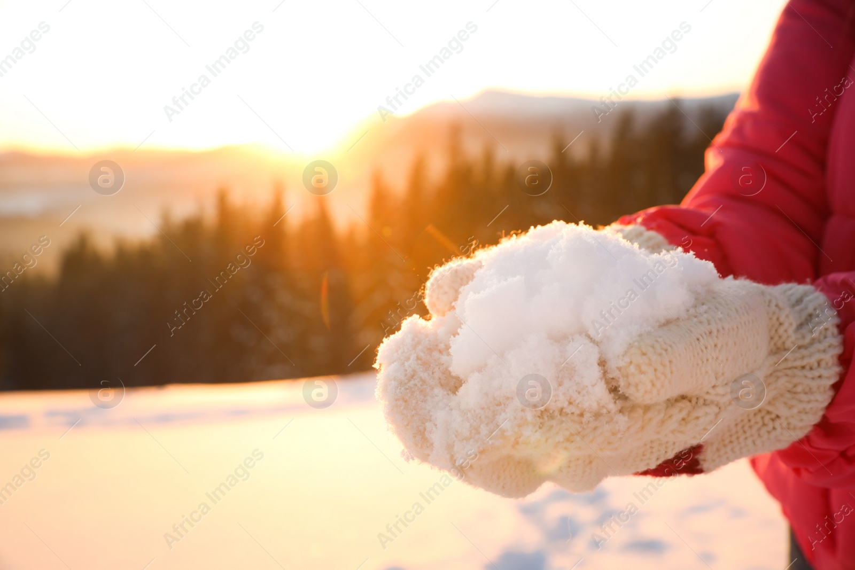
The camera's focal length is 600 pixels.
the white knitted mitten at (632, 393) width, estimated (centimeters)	11.5
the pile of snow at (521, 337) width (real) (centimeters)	15.9
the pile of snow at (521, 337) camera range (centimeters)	28.0
